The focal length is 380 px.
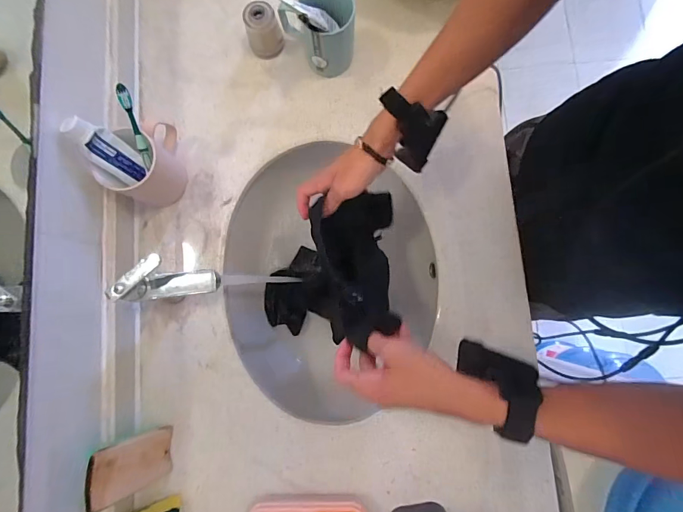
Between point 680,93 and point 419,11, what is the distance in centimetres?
46.1

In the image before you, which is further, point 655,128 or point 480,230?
point 480,230

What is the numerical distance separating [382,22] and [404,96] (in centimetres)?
30.3

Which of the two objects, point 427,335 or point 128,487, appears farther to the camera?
point 427,335

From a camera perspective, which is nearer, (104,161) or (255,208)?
(104,161)

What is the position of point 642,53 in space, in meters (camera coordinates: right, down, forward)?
(1.182, -0.793, 1.444)

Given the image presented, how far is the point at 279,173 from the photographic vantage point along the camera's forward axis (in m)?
0.686

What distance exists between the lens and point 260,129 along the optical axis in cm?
59.6

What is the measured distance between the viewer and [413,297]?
25.39 inches

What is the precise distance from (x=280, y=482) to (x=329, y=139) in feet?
1.659

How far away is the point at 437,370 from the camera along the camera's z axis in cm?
35.2

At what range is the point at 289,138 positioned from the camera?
23.54 inches

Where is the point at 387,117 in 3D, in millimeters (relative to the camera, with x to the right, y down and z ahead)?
(50, -153, 413)

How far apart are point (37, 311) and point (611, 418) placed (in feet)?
1.965

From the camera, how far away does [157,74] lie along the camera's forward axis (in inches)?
23.78

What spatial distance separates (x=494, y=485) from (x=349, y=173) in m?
0.467

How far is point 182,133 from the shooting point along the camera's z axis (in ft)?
1.934

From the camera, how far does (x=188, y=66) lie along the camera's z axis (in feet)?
1.975

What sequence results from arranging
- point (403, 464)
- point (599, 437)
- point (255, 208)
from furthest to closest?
1. point (255, 208)
2. point (403, 464)
3. point (599, 437)

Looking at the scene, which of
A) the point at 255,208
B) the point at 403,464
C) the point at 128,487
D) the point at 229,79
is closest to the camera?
the point at 128,487

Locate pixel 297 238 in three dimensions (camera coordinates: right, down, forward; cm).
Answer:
(-8.5, -3.6, 74.7)

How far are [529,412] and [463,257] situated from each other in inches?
10.86

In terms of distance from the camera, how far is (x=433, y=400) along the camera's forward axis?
35.3 centimetres
